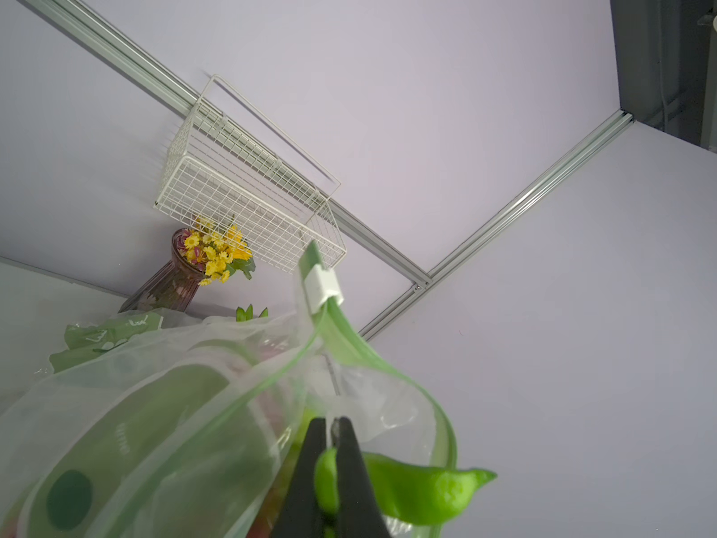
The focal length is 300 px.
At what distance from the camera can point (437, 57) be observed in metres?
0.502

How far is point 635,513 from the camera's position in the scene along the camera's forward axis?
0.527m

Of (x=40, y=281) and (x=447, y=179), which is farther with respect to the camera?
(x=447, y=179)

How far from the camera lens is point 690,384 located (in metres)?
0.535

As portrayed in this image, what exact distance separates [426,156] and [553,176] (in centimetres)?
35.9

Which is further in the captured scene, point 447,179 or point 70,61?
point 447,179

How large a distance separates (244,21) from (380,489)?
0.496m

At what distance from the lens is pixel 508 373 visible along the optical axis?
2.306 ft

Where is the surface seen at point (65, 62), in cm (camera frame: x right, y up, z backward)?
(-37.0, 24.3, -34.5)

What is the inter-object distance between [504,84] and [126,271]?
790 millimetres

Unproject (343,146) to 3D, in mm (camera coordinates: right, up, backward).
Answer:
(-31, 207, -545)

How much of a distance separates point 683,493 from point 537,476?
0.627 ft

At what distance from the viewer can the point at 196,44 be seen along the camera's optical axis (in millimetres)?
380

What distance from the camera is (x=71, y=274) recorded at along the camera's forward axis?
1.695 feet

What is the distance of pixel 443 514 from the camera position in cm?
8.6

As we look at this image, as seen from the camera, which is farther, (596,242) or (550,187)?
(550,187)

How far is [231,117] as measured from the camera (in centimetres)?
45.1
